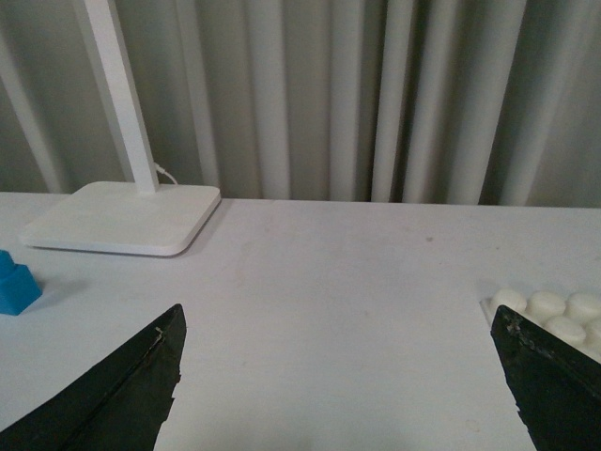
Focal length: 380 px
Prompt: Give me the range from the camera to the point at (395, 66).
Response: About 46.3 centimeters from the camera.

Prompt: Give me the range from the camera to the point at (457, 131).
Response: About 51.4 centimeters from the camera.

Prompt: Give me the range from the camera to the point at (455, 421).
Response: About 25.2 centimeters from the camera.

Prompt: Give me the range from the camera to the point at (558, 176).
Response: About 54.4 centimeters from the camera.

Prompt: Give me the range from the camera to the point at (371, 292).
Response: About 37.0 centimeters from the camera.

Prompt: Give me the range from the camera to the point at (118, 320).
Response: About 33.8 centimeters from the camera.

